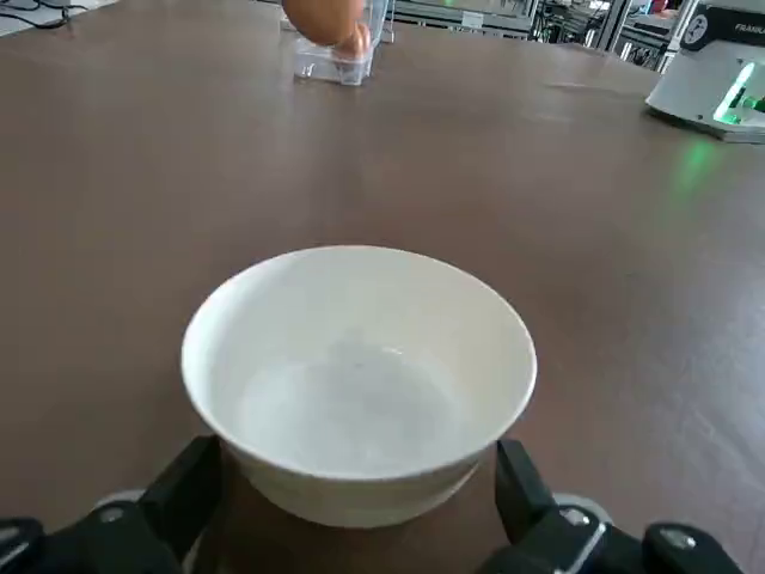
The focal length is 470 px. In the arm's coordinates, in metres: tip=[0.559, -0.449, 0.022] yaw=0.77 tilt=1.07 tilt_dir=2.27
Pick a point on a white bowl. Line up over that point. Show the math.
White bowl: at (357, 383)
Going straight down, the gripper lands at: (356, 468)
Gap right in the image ≈ -0.002 m
Gap up in the image ≈ 0.037 m
Image right, in the arm's axes = (cos(yaw), sin(yaw)) = (cos(0.77), sin(0.77)) = (0.718, 0.696)
Image up, in the arm's axes = (-sin(yaw), cos(yaw)) = (-0.696, 0.718)
Move = gap right × image right + gap up × image up = -0.002 × (0.718, 0.696) + 0.037 × (-0.696, 0.718) = (-0.027, 0.025) m
Goal = tip + move = (0.559, -0.449) + (-0.027, 0.025) = (0.532, -0.424) m
Length of the move = √((-0.027)² + 0.025²) = 0.037 m
Lined up before the move (within 0.02 m)? 0.037 ≥ 0.02, so no
